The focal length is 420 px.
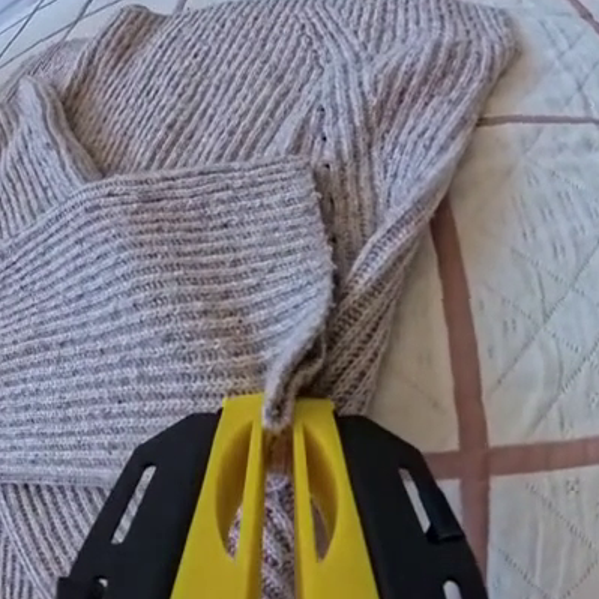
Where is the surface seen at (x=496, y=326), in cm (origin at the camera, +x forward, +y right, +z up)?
(18.4, 9.0, -0.8)

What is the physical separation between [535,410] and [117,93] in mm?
375

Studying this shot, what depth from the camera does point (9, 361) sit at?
0.220 metres

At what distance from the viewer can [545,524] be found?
0.139 meters

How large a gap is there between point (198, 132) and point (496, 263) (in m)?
0.201

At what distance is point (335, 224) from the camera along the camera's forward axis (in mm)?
219

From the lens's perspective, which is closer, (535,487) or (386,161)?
(535,487)

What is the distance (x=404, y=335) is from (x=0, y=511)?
245 mm

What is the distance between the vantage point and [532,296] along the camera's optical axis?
0.614 feet

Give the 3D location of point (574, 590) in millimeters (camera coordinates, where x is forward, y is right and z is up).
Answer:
(124, 121, -109)

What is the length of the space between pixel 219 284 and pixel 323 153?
97 mm

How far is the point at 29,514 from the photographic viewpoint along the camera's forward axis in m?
0.178

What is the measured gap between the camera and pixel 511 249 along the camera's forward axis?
20.1 centimetres

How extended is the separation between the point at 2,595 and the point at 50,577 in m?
0.080

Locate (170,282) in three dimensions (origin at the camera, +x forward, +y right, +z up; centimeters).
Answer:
(19.9, -6.1, 1.0)

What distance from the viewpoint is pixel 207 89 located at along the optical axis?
0.988 ft

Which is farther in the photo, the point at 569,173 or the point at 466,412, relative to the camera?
the point at 569,173

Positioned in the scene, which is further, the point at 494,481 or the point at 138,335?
the point at 138,335

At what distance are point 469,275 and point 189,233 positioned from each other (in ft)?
0.452

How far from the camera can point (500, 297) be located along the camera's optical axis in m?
0.190

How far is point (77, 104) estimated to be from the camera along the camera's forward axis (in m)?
0.341
